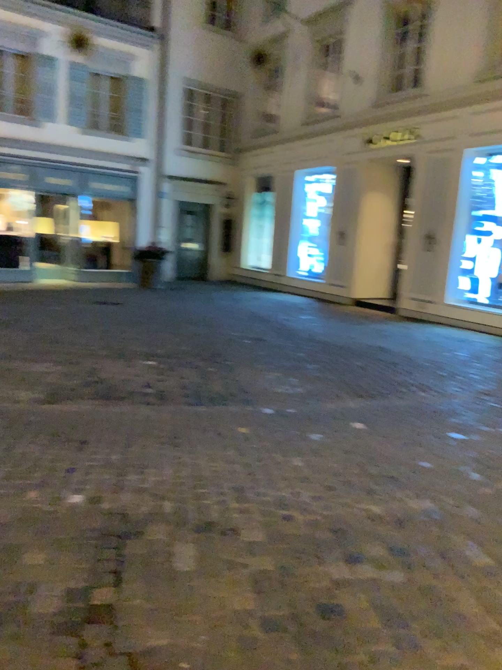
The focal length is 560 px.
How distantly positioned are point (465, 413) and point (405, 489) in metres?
1.62

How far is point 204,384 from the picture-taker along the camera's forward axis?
16.3ft

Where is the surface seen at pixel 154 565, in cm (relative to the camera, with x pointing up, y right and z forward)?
(-96, -39, 224)

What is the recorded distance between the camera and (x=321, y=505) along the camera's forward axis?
2.81 metres

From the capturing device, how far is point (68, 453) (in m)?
3.29

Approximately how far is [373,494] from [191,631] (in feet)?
4.50

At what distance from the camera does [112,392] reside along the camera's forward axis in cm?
458

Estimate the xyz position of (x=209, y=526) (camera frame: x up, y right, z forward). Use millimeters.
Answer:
(-907, -187, 2543)

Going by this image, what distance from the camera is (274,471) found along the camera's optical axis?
3.20 metres

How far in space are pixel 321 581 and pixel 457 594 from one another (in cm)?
52

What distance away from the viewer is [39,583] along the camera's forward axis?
2084mm

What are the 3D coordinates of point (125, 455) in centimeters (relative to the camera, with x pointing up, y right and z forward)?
(-76, -74, 330)

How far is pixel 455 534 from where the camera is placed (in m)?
2.59

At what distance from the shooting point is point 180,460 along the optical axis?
3.27m

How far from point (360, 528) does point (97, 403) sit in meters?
2.42

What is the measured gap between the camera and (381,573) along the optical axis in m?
2.26

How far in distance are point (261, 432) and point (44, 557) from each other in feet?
6.12
